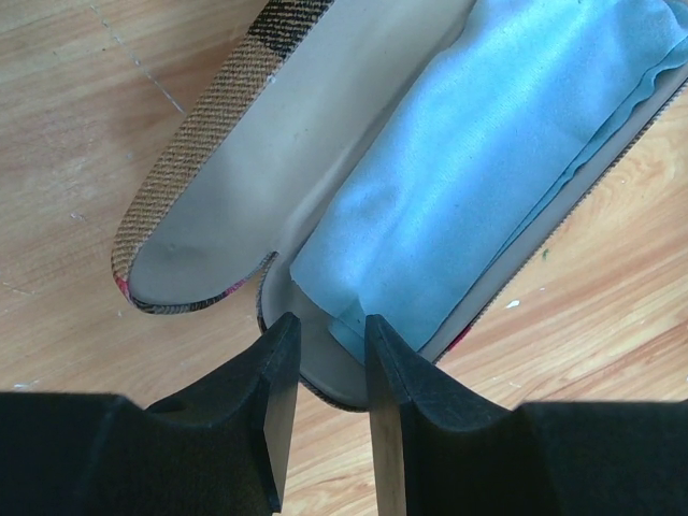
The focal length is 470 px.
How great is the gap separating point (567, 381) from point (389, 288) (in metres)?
0.150

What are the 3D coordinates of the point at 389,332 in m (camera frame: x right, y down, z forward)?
(0.012, 0.020, 0.123)

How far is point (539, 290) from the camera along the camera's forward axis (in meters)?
0.210

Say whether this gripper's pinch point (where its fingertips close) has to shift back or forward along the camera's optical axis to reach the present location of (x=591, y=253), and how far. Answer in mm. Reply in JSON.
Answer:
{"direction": "forward", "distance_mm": 63}

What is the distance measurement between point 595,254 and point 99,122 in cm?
20.4

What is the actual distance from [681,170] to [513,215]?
0.120 meters

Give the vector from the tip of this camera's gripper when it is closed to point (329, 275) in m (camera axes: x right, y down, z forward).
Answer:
(-0.001, -0.015, -0.004)

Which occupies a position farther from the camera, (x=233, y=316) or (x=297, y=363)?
(x=233, y=316)

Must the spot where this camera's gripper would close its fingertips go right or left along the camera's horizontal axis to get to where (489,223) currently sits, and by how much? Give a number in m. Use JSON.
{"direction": "right", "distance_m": 0.050}

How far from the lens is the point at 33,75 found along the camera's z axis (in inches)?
4.58

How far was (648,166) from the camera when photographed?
0.203 meters

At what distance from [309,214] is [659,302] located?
20.4 centimetres

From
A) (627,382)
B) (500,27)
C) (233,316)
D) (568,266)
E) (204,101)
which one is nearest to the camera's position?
(204,101)

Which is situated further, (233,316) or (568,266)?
(568,266)

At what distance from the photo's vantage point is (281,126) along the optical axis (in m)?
0.136

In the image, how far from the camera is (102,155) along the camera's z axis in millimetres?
129

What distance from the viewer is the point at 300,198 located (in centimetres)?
14.6

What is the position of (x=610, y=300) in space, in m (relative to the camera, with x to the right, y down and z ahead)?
(0.131, 0.021, 0.230)

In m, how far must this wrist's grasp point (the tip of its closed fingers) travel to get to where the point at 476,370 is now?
0.100

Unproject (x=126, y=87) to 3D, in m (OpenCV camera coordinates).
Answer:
(-0.059, -0.046, 0.124)

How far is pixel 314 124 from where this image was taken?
5.49 inches

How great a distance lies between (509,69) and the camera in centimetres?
13.9

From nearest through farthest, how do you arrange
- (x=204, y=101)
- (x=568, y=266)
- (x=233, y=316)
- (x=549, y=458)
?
(x=549, y=458) < (x=204, y=101) < (x=233, y=316) < (x=568, y=266)

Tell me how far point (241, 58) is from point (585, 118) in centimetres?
10.5

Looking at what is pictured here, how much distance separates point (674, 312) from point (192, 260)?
0.252m

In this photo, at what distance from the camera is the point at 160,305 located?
0.137 m

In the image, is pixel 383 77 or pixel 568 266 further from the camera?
pixel 568 266
